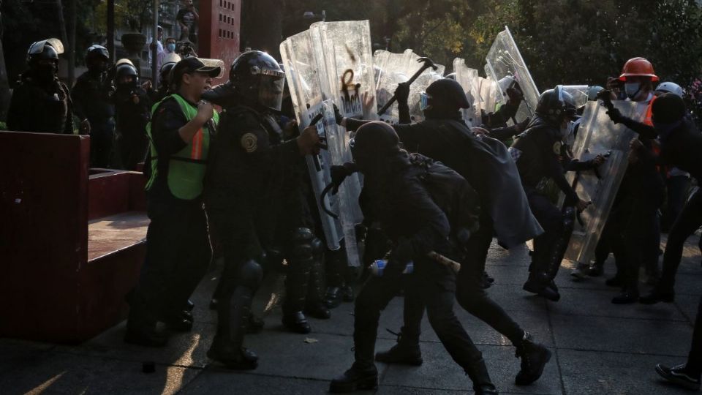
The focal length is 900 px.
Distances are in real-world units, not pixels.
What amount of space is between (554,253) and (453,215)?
3.11 m

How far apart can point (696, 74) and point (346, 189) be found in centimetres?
865

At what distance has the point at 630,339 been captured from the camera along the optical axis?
659cm

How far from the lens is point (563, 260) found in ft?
31.8

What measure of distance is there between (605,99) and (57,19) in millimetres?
28802

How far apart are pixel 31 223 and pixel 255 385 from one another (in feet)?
5.98

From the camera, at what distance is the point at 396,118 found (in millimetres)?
8320

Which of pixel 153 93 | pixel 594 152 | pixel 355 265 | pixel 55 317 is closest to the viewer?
pixel 55 317

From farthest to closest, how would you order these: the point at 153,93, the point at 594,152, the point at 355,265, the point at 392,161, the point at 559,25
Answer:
the point at 559,25, the point at 153,93, the point at 594,152, the point at 355,265, the point at 392,161

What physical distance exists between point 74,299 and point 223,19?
17.1ft

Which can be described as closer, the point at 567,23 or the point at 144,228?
the point at 144,228

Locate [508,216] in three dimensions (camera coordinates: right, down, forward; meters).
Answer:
(0.97, 0.12, 5.56)

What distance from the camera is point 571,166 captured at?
26.2 feet

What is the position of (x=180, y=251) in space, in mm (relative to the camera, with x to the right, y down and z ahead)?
(-1143, 360, 6016)

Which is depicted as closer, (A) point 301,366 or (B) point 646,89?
(A) point 301,366

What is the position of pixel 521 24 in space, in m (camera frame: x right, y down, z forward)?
(2.97, -3.02, 15.72)

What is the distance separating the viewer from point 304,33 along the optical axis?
6.68 m

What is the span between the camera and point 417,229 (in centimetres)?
479

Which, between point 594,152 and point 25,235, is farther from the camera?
point 594,152

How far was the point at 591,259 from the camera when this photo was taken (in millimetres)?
8461

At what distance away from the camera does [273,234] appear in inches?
249

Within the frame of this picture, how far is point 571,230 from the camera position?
26.7 ft

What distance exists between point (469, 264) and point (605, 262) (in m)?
4.58
